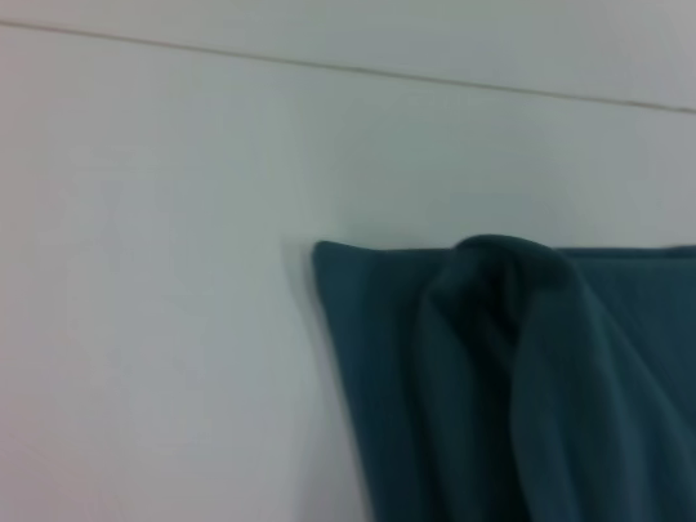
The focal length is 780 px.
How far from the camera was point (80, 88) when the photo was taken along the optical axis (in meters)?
0.270

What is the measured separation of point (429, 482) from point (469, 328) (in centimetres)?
5.5

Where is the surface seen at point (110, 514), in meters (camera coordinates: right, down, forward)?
(-0.061, 0.066, 0.204)

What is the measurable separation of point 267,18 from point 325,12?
0.029 m

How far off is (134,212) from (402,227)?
0.097 meters

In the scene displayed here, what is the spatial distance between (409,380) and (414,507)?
1.54 inches

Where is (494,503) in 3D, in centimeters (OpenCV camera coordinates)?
(4.3, 7.2, 23.9)

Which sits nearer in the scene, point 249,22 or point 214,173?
point 214,173

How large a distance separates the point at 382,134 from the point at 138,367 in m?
0.140

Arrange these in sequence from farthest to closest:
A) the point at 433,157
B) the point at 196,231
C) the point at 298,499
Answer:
the point at 433,157
the point at 196,231
the point at 298,499

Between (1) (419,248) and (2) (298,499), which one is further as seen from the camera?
(1) (419,248)

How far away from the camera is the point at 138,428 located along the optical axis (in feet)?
0.713

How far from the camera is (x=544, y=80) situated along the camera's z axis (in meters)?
0.369

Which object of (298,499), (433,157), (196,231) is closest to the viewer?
(298,499)

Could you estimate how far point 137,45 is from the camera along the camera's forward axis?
29.0 cm

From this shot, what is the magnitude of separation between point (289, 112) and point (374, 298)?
84 mm

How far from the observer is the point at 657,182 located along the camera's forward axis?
0.359 metres

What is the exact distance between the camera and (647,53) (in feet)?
1.351

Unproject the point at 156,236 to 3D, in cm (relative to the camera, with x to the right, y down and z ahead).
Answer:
(-6.2, -0.8, 25.1)

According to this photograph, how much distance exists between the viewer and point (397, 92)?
0.329 metres

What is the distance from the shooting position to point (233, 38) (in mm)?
310

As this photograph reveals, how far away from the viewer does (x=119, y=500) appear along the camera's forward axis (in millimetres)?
206

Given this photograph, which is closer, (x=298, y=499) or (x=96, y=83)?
(x=298, y=499)
